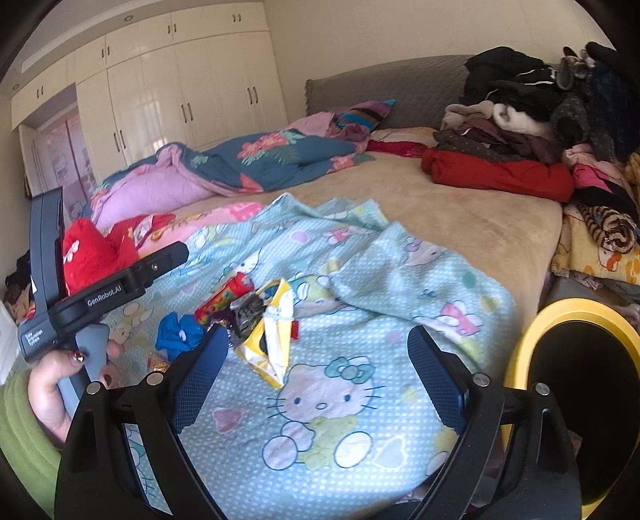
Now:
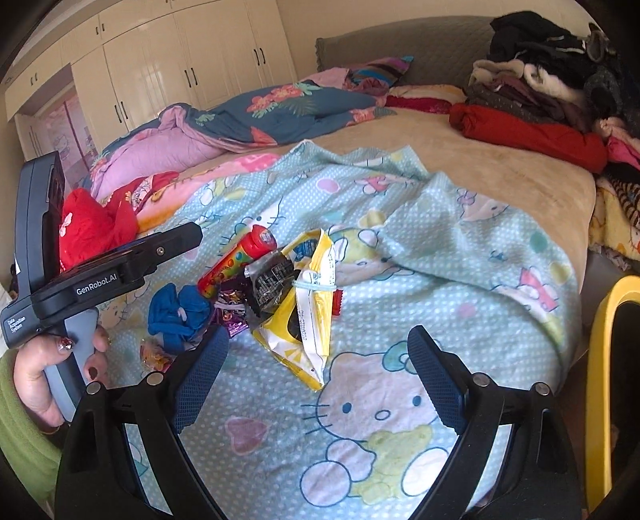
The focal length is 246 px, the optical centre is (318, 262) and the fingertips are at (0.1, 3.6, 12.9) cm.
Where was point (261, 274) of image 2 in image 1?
[242, 308]
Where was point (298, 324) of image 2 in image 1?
[266, 343]
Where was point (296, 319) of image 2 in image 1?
[264, 340]
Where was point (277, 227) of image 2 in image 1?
[257, 271]
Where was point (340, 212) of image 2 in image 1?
[307, 260]
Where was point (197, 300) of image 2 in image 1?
[194, 326]
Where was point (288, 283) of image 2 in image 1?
[260, 314]
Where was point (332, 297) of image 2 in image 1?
[290, 326]
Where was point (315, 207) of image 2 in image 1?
[288, 256]
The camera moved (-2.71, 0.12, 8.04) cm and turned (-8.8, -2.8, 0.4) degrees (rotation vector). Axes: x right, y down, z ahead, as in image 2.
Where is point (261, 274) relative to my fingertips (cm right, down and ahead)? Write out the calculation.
Match in image 1: (242, 308)
Lens distortion: small
Corrected for the turn = (242, 308) rotated by (8.8, 2.8, -0.4) degrees = (256, 270)
Shift in x = 256 - 261 = -5 px, too small to triangulate
Depth ≈ 20.1 cm
Right of the camera = (x - centre x) · depth / focal length = (261 - 318) · 20.1 / 246 = -4.7 cm
Down from the camera = (y - centre y) · depth / focal length = (274 - 262) · 20.1 / 246 = 1.0 cm
From the fingertips = (right, down, depth) - fingertips = (-4.7, 1.0, 20.1) - (0.1, 3.6, 12.9) = (-4.8, -2.6, 7.2) cm
Between the fingers? no
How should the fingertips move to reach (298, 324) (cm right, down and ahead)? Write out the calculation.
Match in image 1: (266, 343)
Lens distortion: too large to triangulate
Depth ≈ 17.6 cm
Right of the camera = (x - centre x) · depth / focal length = (298 - 318) · 17.6 / 246 = -1.4 cm
Down from the camera = (y - centre y) · depth / focal length = (324 - 262) · 17.6 / 246 = 4.4 cm
From the fingertips = (right, down, depth) - fingertips = (-1.4, 4.4, 17.6) - (0.1, 3.6, 12.9) = (-1.5, 0.8, 4.7) cm
Between the fingers? no
